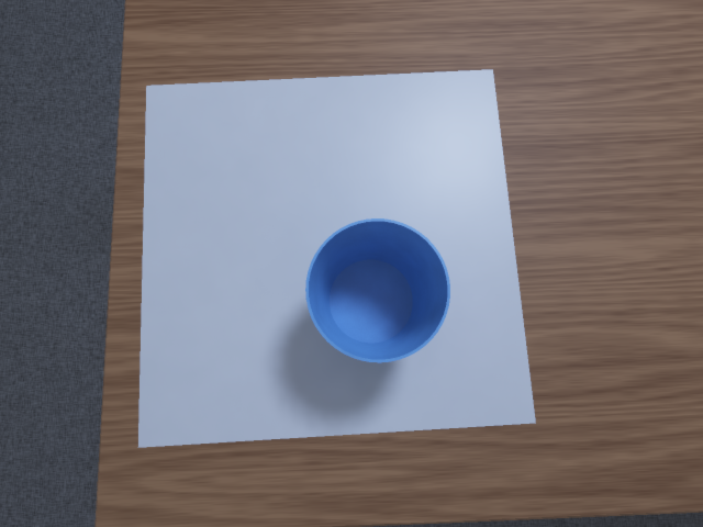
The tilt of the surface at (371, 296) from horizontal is 0 deg.
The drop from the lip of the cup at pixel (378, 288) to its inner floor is 8.7 centimetres.
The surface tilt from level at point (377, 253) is 83 deg.
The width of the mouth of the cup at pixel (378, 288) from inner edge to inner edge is 9.0 centimetres.
